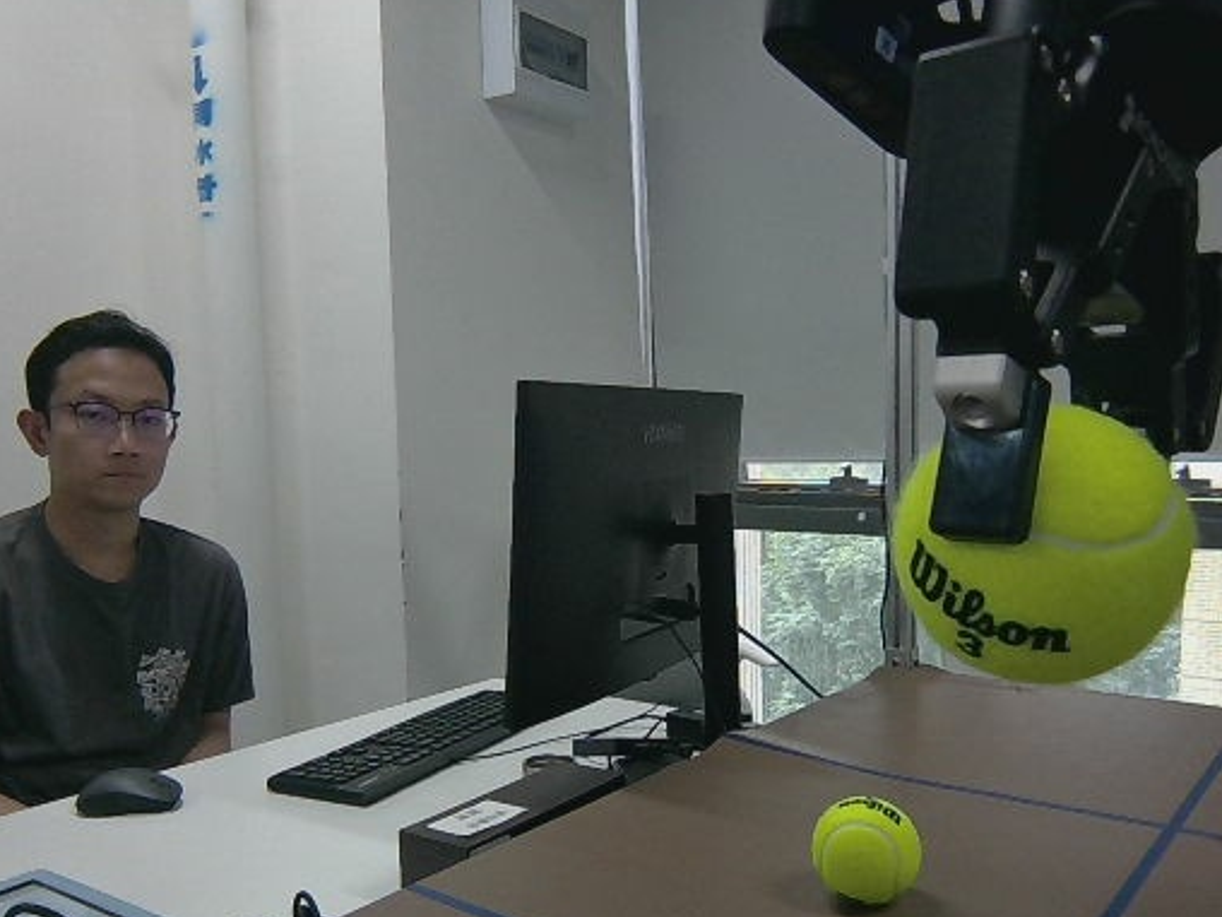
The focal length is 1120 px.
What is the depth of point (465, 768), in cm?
131.2
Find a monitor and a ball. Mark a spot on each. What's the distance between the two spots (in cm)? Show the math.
Monitor: pixel (624, 578), depth ≈ 115.6 cm
Ball: pixel (869, 850), depth ≈ 69.1 cm
Difference in the image plane ≈ 22.4 cm
Depth difference = 115.6 − 69.1 = 46.5 cm
Straight-line distance = √(difference in the image plane² + depth difference²) = √(22.4² + 46.5²) = 51.6 cm
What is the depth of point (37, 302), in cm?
212.7
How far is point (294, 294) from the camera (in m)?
2.325
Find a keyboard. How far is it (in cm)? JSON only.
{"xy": [366, 771], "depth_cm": 125.8}
